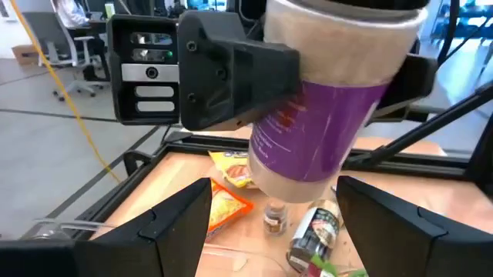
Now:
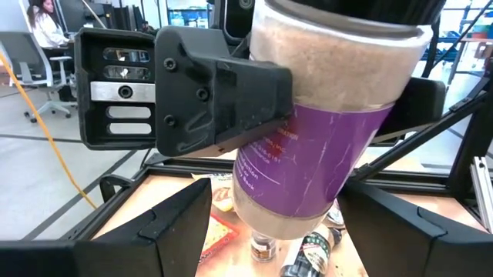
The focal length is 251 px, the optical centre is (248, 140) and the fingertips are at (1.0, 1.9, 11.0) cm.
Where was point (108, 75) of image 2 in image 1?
[135, 58]
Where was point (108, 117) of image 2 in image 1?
[136, 96]
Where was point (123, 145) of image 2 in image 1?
[151, 120]
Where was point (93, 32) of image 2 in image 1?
[122, 18]
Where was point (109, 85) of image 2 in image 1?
[138, 66]
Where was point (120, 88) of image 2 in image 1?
[147, 70]
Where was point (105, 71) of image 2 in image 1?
[133, 54]
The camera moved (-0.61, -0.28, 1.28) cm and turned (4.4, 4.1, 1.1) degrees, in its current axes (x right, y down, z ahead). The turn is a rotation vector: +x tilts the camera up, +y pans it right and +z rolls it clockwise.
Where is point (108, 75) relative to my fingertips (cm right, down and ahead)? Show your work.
Match in image 1: (135, 58)
Lens distortion: small
With the camera's turn undone = (135, 58) rotated by (-4.4, -4.1, -1.1) degrees = (114, 79)
Disparity in x = 114 - 108 = 6 px, too small to triangulate
Depth: about 11.7 cm
Right of the camera = (x - centre x) * depth / focal length = (108 - 248) * 11.7 / 251 = -6.5 cm
Down from the camera = (y - centre y) * depth / focal length = (75 - 140) * 11.7 / 251 = -3.0 cm
From the fingertips = (right, down, depth) - fingertips = (-6.5, -3.0, 11.7) - (1.0, 1.9, 11.0) = (-7.5, -4.9, 0.7) cm
Would the fingertips close on that exact spot? no
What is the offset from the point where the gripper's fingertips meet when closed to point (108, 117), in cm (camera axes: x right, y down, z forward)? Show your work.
Match in image 1: (136, 96)
Lens distortion: small
With the camera's turn undone = (136, 96) rotated by (-4.4, -4.1, -1.1) degrees = (114, 117)
Disparity in x = 114 - 108 = 6 px, too small to triangulate
Depth: about 12.1 cm
Right of the camera = (x - centre x) * depth / focal length = (108 - 248) * 12.1 / 251 = -6.7 cm
Down from the camera = (y - centre y) * depth / focal length = (117 - 140) * 12.1 / 251 = -1.1 cm
From the fingertips = (right, down, depth) - fingertips = (-6.7, -1.1, 12.1) - (1.0, 1.9, 11.0) = (-7.7, -3.0, 1.1) cm
Would the fingertips close on that exact spot? no
